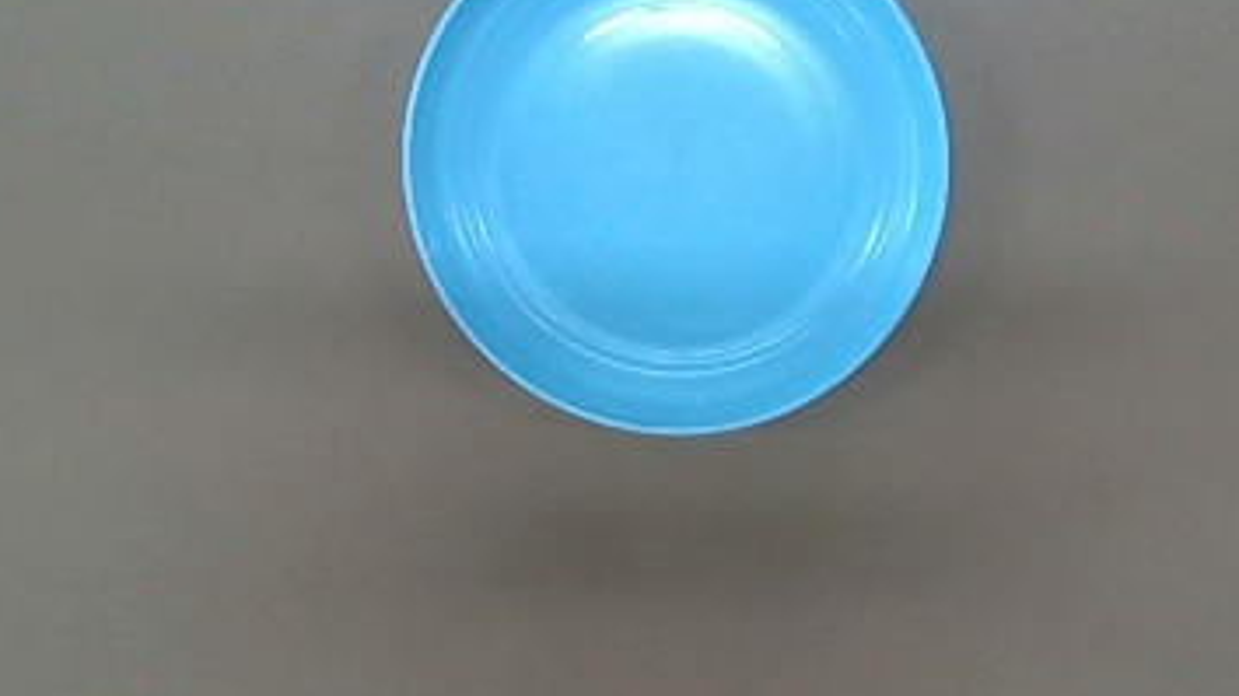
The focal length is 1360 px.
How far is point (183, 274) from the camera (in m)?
0.53
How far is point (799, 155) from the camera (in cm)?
50.6
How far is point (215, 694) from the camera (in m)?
0.58
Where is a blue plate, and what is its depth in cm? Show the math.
Pixel: (677, 134)
Edges: (404, 162), (946, 162)
Size in the image = 946 - 404 = 542 px
Actual size ~ 19.6 cm
Depth = focal length * actual size / size in the image = 1360 * 19.6 / 542 = 49.2 cm
